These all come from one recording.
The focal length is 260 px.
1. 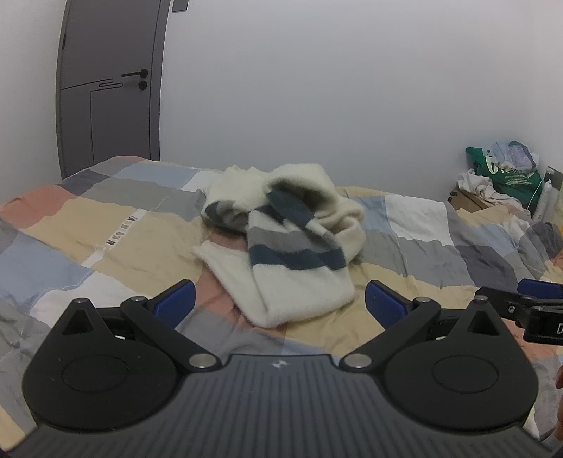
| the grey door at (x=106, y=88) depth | 117.8 centimetres |
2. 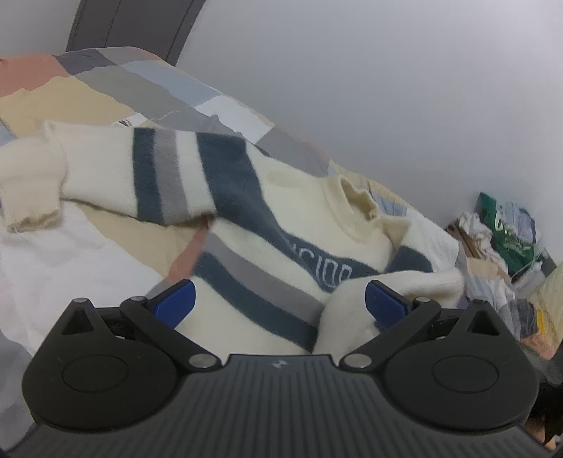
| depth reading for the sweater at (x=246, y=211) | 30.4 centimetres |
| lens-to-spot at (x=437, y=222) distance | 129.8 centimetres |
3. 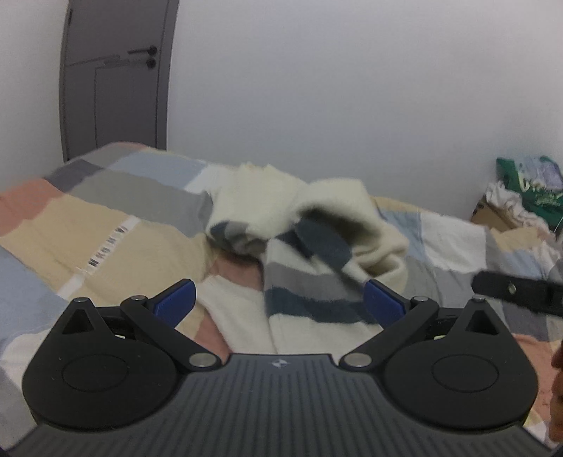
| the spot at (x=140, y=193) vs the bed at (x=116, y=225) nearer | the bed at (x=116, y=225) |
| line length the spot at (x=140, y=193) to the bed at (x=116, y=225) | 13.4 centimetres |
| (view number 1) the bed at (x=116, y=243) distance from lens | 46.3 centimetres |
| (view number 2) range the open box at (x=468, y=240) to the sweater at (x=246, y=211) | 126.9 centimetres |
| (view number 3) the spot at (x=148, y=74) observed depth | 106.0 centimetres |
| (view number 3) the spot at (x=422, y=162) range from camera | 111.8 centimetres |
